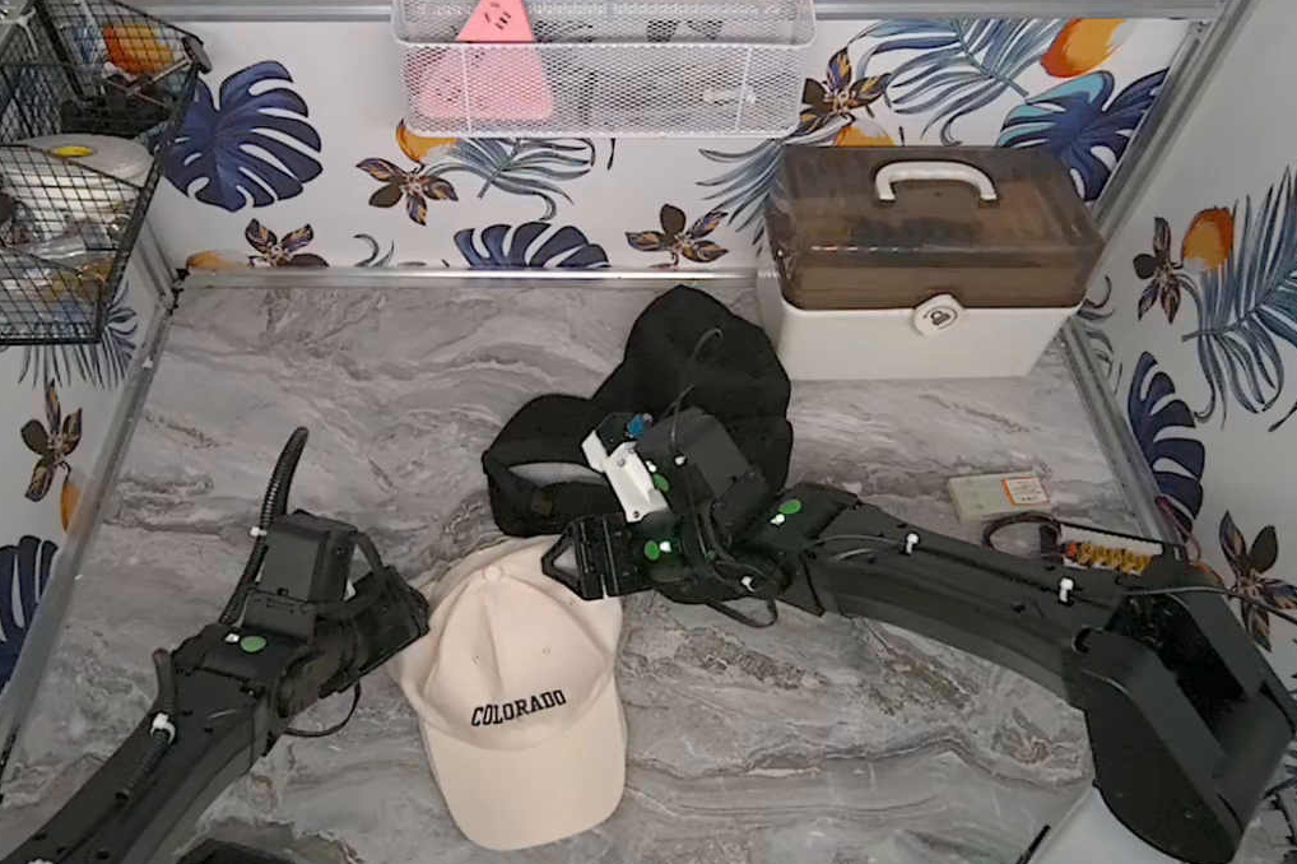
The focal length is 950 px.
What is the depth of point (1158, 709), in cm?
45.1
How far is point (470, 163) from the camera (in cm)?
114.6
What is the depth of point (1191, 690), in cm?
49.9
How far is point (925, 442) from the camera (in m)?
1.078
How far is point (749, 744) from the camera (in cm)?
87.0
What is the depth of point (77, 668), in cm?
91.3
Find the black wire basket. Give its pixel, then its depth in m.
(13, 216), 0.858 m
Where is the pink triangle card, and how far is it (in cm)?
(494, 64), 93.7 cm
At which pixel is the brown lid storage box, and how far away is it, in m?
(919, 261), 1.022 m
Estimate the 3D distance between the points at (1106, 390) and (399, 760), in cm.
94.5
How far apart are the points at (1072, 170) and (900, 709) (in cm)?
68.7
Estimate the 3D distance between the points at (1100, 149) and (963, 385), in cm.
31.9
